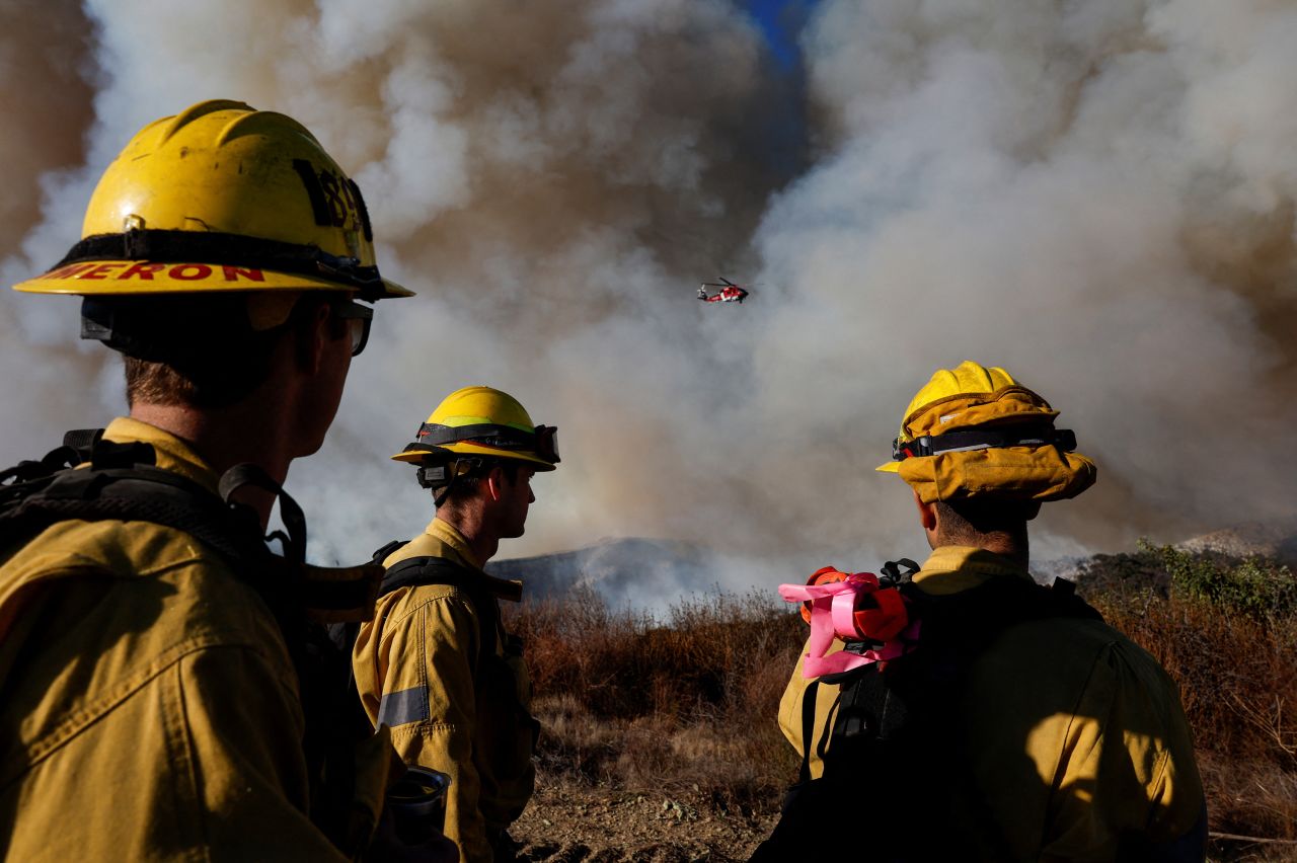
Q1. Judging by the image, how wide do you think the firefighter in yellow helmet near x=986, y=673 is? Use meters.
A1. 0.63

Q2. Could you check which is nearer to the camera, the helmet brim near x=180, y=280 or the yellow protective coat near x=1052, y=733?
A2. helmet brim

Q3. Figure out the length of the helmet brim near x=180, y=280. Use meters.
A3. 0.38

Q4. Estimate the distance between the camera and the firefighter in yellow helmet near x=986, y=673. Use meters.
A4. 1.29

